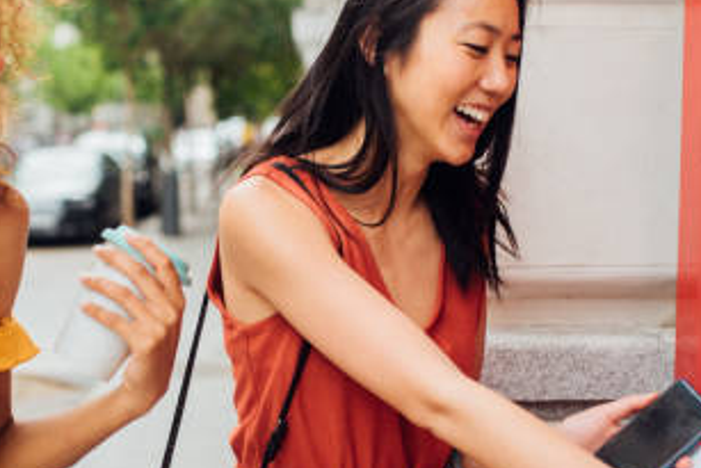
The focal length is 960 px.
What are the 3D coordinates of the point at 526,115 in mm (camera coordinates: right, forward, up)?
(411, 2294, 279)

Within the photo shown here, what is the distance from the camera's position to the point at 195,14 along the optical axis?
1856cm

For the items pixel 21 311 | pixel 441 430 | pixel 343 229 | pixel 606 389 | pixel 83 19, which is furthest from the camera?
pixel 83 19

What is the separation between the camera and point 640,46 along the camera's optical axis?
7.55 feet

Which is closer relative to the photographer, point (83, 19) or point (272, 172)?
point (272, 172)

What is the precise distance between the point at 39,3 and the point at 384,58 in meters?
0.64

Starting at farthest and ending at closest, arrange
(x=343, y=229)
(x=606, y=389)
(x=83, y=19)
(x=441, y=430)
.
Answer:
(x=83, y=19)
(x=606, y=389)
(x=343, y=229)
(x=441, y=430)

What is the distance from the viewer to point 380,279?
150 centimetres

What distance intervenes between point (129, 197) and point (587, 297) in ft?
45.2

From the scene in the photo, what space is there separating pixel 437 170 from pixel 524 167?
0.56 metres

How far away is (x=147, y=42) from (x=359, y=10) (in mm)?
16971

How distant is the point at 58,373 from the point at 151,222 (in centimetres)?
1728

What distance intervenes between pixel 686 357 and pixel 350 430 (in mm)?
774

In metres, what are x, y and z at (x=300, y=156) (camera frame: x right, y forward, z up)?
(-0.09, 1.62, 0.13)

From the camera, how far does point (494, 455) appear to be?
3.88 feet

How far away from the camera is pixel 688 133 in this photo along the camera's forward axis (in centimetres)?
185

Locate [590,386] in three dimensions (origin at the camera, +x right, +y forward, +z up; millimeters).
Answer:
(554, 2276, -355)

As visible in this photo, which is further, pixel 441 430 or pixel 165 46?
pixel 165 46

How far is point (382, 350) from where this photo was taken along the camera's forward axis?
1.28 m

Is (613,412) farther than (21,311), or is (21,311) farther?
(21,311)

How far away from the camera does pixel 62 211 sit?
45.4ft

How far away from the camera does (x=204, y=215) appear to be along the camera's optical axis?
63.2 ft

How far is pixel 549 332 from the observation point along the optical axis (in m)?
2.34
